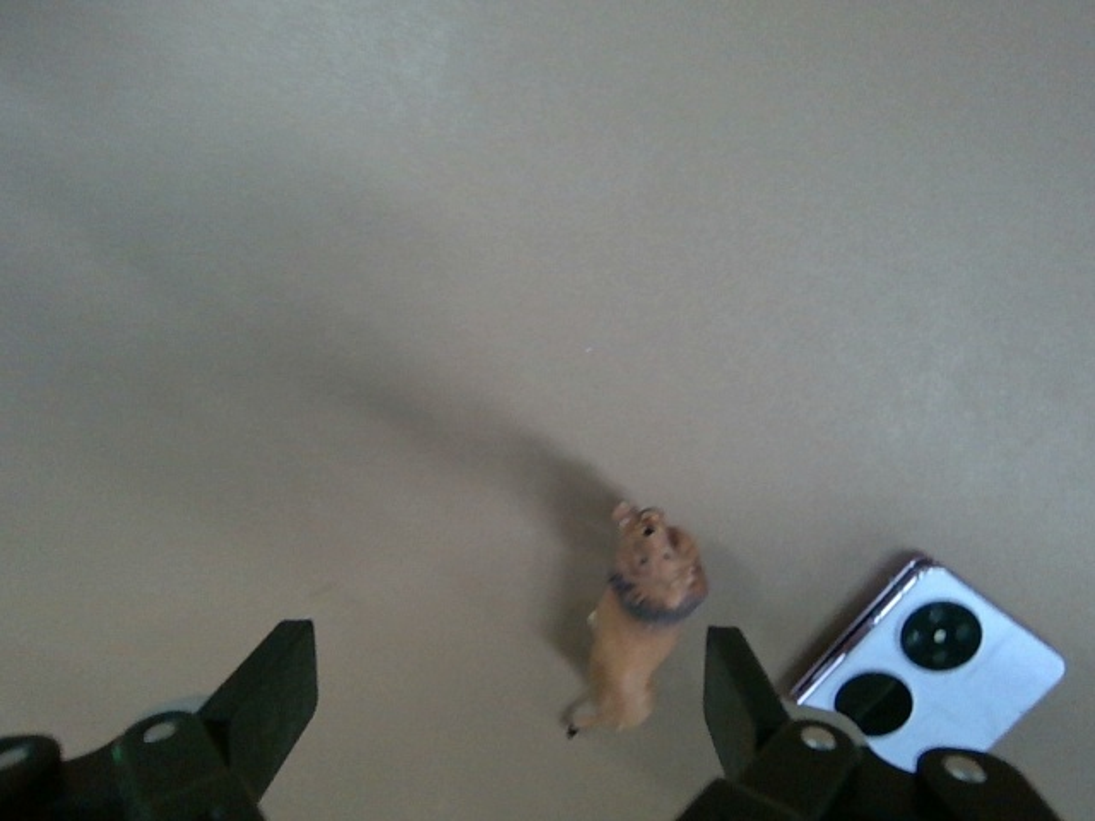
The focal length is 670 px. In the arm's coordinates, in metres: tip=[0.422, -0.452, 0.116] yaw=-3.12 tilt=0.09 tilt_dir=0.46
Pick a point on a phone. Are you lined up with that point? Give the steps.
Phone: pixel (933, 667)
Spot straight below the gripper: (551, 528)
Offset right in the picture ≈ 0.156 m
Offset up in the picture ≈ -0.055 m
Picture right, in the arm's axes = (cos(yaw), sin(yaw)) = (cos(-3.12), sin(-3.12)) = (-1.000, -0.022)
Picture up, in the arm's axes = (-sin(yaw), cos(yaw)) = (0.022, -1.000)
Move = offset right × picture right + offset up × picture up = 0.156 × (-1.000, -0.022) + (-0.055) × (0.022, -1.000) = (-0.157, 0.052) m
Goal = tip + move = (0.422, -0.452) + (-0.157, 0.052) = (0.265, -0.400) m
Distance to move = √((-0.157)² + 0.052²) = 0.165 m
Lined up (within 0.02 m)? 0.165 ≥ 0.02, so no
